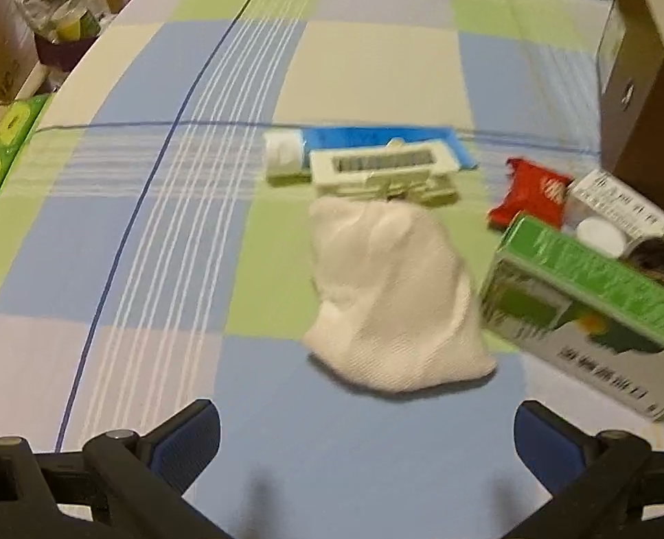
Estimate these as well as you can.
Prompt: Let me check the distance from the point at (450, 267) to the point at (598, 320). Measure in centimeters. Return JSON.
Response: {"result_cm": 7.0}

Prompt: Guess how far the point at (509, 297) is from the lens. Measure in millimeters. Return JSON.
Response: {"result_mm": 227}

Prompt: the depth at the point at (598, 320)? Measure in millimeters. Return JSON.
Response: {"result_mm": 200}

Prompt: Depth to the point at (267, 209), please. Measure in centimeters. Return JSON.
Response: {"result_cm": 30.2}

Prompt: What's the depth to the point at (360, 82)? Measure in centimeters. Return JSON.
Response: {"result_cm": 38.9}

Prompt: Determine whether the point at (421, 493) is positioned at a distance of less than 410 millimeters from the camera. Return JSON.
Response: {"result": true}

